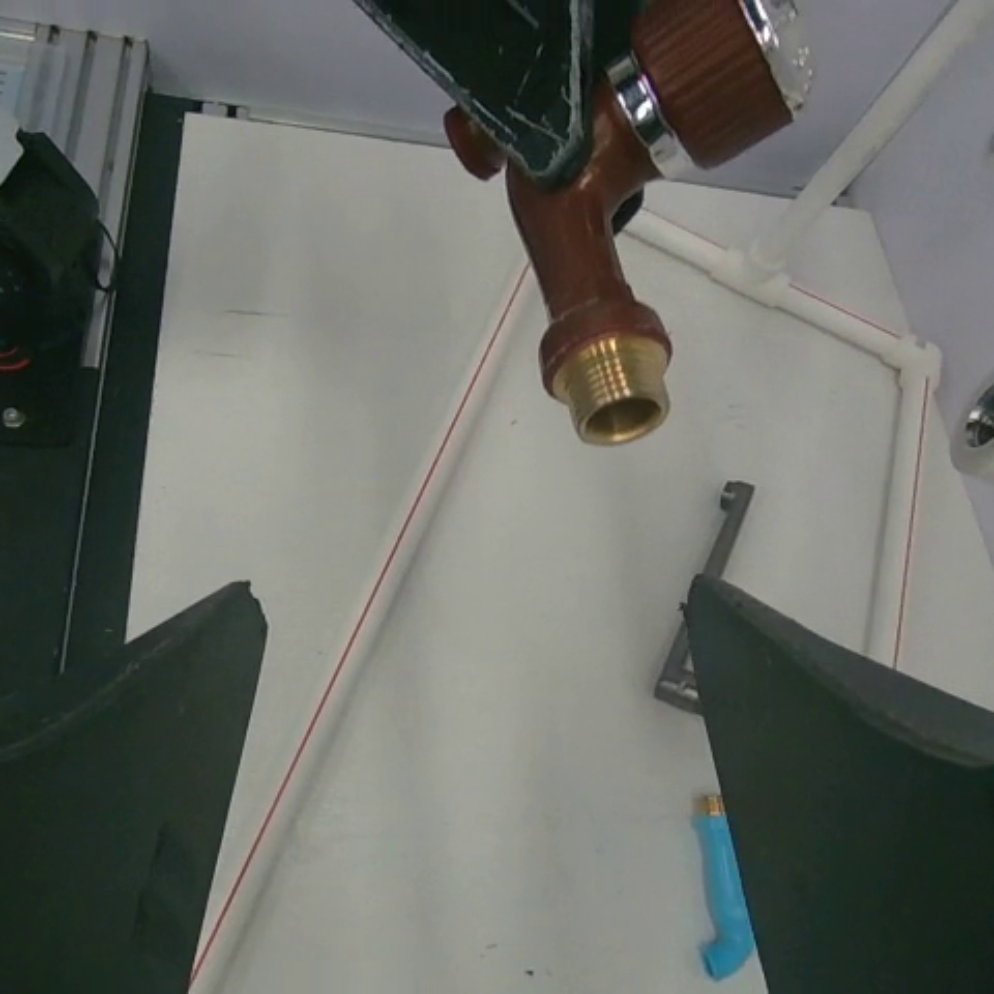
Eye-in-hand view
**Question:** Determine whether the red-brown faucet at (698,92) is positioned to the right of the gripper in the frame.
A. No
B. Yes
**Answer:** B.

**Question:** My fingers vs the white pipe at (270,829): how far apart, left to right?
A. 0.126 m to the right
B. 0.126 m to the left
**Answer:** B.

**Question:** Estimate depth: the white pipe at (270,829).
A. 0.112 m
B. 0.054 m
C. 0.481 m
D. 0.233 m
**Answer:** C.

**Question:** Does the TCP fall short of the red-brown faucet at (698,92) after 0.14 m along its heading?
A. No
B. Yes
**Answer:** A.

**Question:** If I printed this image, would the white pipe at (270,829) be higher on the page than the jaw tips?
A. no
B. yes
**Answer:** A.

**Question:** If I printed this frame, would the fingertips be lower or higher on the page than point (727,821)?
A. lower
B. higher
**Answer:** B.

